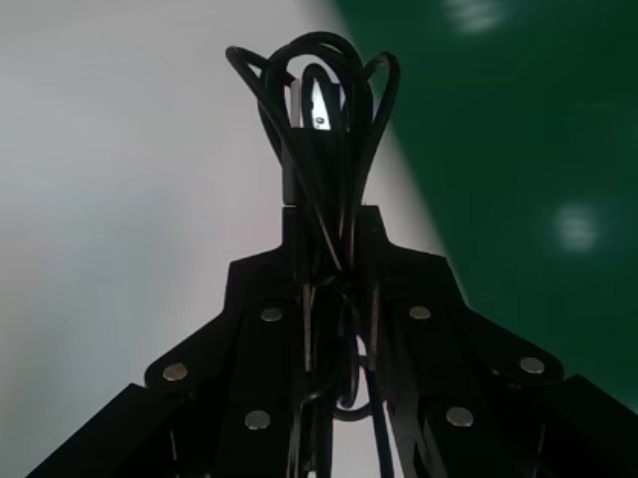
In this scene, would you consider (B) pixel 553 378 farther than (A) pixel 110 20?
No

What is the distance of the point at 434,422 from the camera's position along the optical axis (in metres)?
0.088

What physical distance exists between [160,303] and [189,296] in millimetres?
16

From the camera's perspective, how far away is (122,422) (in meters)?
0.088

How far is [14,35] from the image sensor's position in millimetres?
286

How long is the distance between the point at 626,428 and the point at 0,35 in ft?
0.944

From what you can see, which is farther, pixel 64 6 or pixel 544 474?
pixel 64 6

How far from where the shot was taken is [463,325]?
113mm

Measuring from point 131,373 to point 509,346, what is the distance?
235 mm

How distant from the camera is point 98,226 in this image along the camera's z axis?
30.3 cm

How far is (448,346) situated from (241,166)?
0.863ft

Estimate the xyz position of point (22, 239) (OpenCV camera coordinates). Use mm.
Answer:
(-128, 0, 281)

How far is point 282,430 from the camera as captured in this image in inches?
3.39

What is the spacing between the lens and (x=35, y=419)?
0.278m

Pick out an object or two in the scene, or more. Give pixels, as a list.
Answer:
- cord [322, 110]

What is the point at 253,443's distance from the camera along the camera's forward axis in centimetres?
8.4

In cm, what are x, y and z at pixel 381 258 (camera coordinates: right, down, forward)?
(1.3, 0.4, 13.6)
